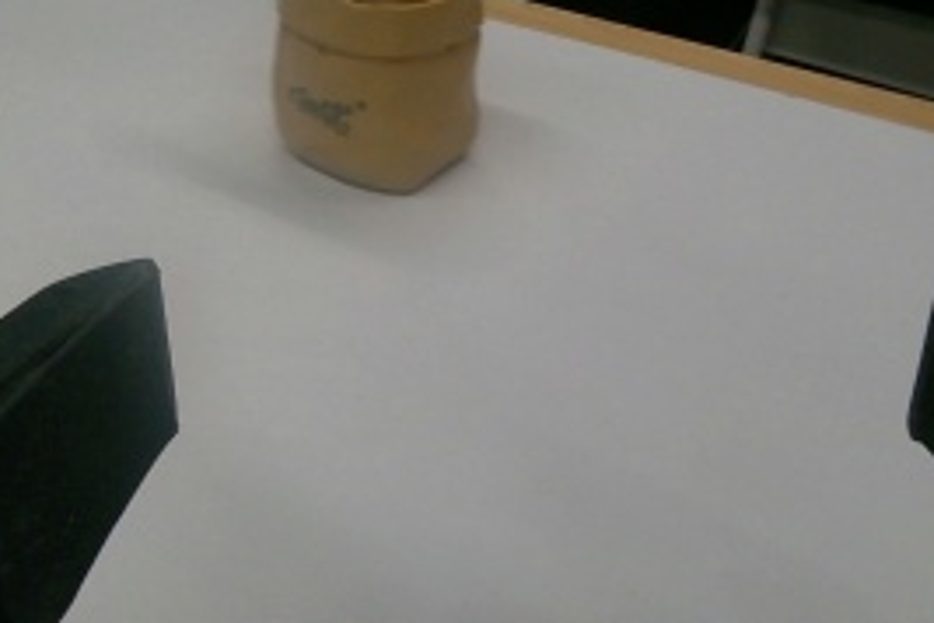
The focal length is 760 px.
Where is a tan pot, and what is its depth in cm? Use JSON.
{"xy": [376, 36], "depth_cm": 26.0}
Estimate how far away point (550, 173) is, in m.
0.320
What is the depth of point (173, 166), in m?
0.313
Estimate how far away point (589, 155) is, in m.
0.334
